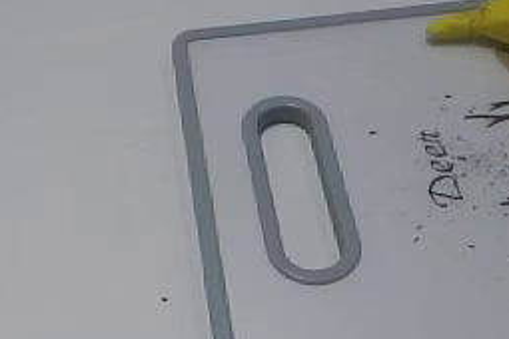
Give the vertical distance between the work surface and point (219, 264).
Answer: Point (219, 264) is 0.0 cm above the work surface.
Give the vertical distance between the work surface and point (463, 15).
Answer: Measured up from the work surface, point (463, 15) is at 1.7 cm.
